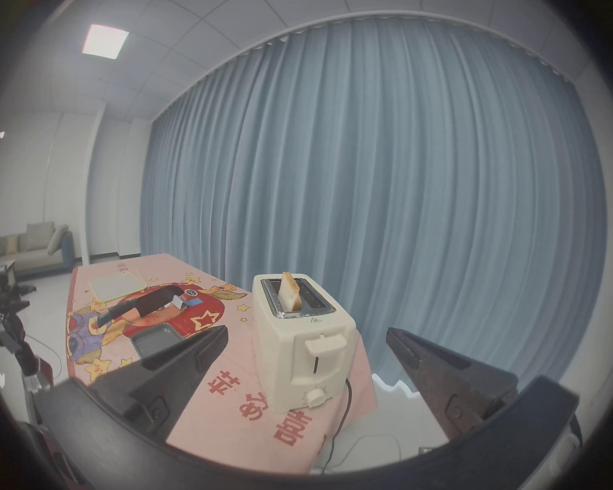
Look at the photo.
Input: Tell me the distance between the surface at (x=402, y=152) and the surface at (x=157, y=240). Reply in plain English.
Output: Around 324.0 centimetres.
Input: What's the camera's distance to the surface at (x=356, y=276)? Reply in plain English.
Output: Depth: 92.0 centimetres.
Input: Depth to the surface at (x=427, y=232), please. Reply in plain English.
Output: Its depth is about 77.0 centimetres.
